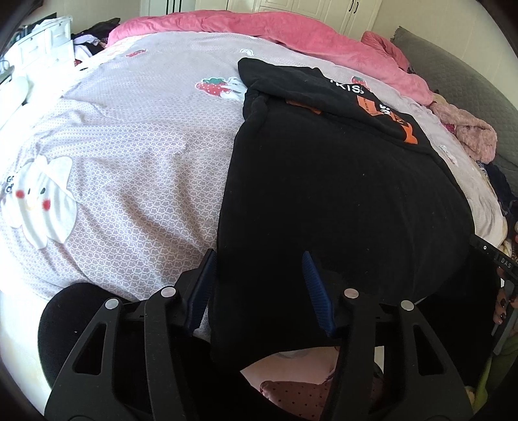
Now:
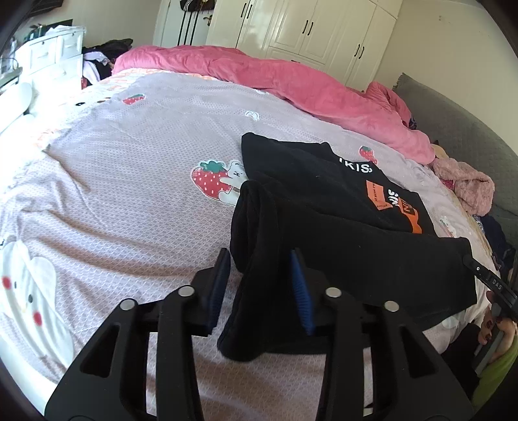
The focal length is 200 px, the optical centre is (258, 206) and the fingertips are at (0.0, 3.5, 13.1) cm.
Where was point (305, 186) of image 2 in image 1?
[295, 85]
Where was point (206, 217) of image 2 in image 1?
[209, 104]
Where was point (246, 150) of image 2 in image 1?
[242, 68]
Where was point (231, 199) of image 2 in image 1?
[231, 96]
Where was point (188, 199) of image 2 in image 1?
[194, 97]
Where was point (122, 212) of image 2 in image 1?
[137, 110]
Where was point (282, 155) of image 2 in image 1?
[274, 69]
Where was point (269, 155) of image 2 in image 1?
[263, 70]
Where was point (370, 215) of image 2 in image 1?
[361, 115]
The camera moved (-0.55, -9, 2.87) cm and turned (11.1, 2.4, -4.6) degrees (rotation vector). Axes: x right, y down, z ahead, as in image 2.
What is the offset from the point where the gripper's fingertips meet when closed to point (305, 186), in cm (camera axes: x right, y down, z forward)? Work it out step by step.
Match in image 1: (295, 85)
Lens distortion: too large to triangulate
Depth by eye ≈ 24.3 cm
Right of the camera = (x - centre x) × depth / focal length = (305 - 258) × 24.3 / 200 = 5.7 cm
Down from the camera = (y - centre y) × depth / focal length = (186 - 206) × 24.3 / 200 = -2.4 cm
Offset = (right, down, depth) - fingertips = (5.7, -2.4, 24.3) - (0.0, 3.5, 13.1) = (5.7, -5.9, 11.2) cm
Between the fingers? no
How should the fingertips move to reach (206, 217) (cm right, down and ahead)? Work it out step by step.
Match in image 1: (209, 104)
Lens distortion: too large to triangulate
Depth by eye ≈ 18.9 cm
Right of the camera ≈ -5.1 cm
Down from the camera ≈ 1.0 cm
Offset = (right, down, depth) - fingertips = (-5.1, 1.0, 18.9) - (0.0, 3.5, 13.1) = (-5.1, -2.5, 5.8) cm
Between the fingers? no
